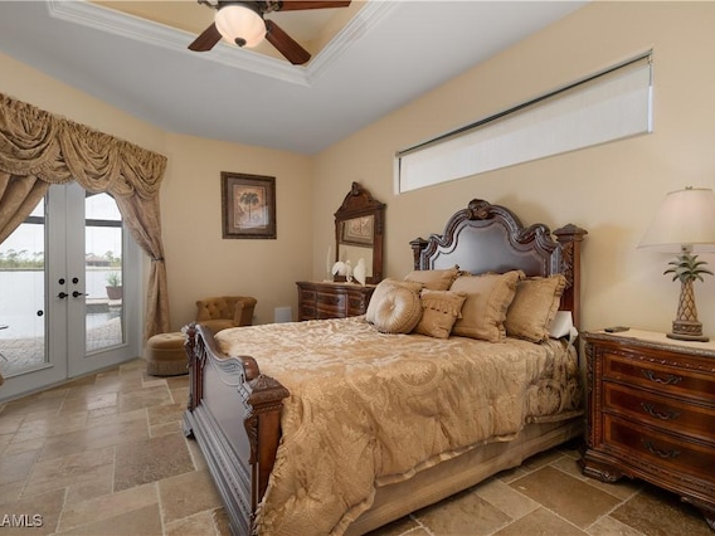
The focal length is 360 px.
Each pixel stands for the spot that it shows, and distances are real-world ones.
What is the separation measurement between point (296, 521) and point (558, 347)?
1.85m

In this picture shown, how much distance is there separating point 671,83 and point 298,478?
289 centimetres

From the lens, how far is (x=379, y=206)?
4382 mm

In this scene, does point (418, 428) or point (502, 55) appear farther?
point (502, 55)

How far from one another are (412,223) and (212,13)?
264 cm

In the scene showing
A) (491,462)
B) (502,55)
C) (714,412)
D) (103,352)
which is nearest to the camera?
(714,412)

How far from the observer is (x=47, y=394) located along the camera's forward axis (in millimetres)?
3486

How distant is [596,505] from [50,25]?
15.5 ft

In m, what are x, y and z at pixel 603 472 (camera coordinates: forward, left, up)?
(2.04, -1.39, -1.15)

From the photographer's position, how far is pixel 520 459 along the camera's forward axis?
2.16m

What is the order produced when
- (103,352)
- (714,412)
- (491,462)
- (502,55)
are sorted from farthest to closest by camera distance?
(103,352) → (502,55) → (491,462) → (714,412)

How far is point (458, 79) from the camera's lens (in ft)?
11.2

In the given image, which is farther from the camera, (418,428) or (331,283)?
(331,283)

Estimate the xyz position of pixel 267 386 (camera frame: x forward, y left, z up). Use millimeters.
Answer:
(1342, 332, -438)

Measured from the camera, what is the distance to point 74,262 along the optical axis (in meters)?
3.99

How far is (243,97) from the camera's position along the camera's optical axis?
3884 millimetres

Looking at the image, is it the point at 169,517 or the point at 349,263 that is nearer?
the point at 169,517

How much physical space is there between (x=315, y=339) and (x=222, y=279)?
338 centimetres

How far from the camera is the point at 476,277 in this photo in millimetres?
2671

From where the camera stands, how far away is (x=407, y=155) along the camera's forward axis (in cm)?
410

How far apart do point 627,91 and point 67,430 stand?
4.59 metres

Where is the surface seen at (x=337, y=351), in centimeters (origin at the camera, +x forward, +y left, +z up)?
(203, 11, -47)

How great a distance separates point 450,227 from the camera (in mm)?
3339
